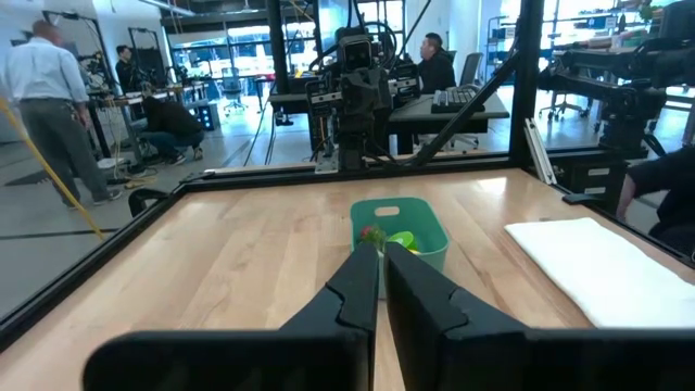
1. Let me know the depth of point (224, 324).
0.353 m.
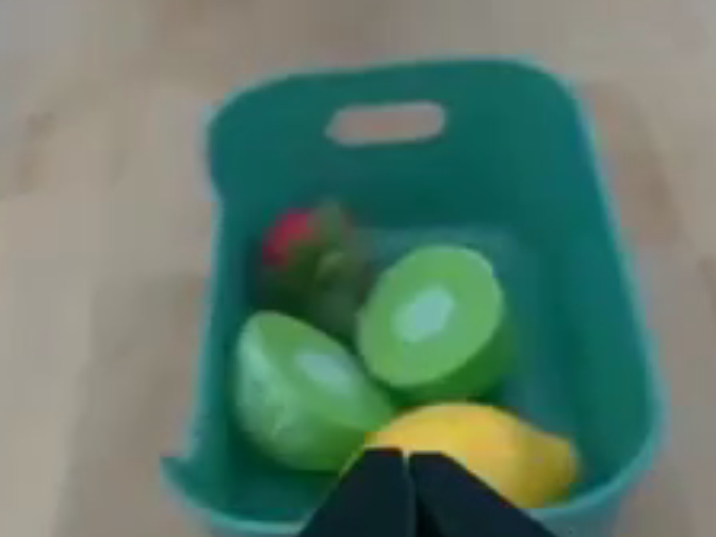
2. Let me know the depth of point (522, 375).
0.276 m.
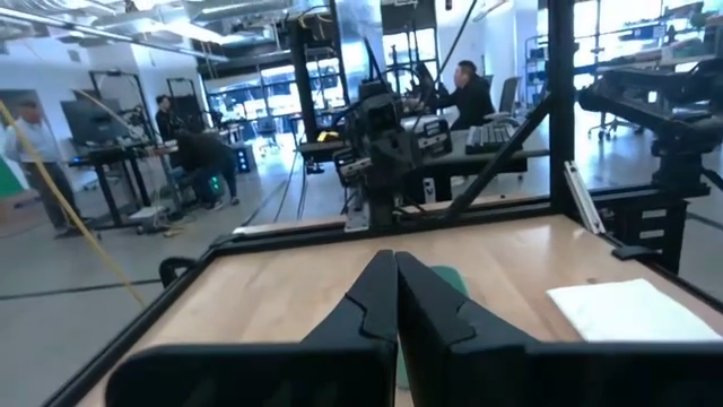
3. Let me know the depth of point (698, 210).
2.355 m.
